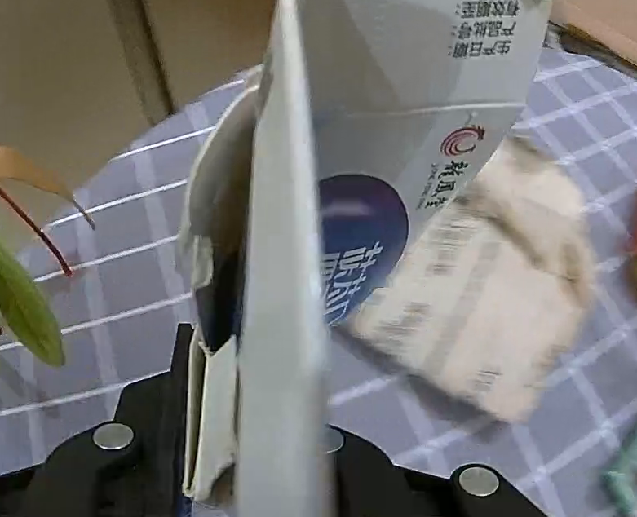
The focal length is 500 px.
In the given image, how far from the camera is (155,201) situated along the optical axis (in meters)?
0.24

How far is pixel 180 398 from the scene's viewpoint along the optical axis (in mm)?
90

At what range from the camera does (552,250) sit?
9.12 inches

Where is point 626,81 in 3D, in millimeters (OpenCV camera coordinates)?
(237, -121, 307)

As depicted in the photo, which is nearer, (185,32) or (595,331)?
(595,331)

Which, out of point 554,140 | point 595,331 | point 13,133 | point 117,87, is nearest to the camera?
point 595,331

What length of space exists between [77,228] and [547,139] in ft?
0.88

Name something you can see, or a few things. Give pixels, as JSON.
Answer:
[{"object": "flattened milk carton", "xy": [345, 218]}]

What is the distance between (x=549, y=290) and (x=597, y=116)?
146 millimetres

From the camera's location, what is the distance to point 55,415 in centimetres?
18.3

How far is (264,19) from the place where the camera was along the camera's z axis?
0.95 metres

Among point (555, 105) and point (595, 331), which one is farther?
point (555, 105)

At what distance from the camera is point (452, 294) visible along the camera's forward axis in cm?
22.0

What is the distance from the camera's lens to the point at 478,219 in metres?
0.24

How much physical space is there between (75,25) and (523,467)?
821 millimetres

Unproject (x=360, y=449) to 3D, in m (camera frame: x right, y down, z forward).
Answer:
(0.008, 0.032, 0.081)

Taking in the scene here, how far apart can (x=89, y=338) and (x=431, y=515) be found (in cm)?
17.6

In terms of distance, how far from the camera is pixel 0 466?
0.17 meters
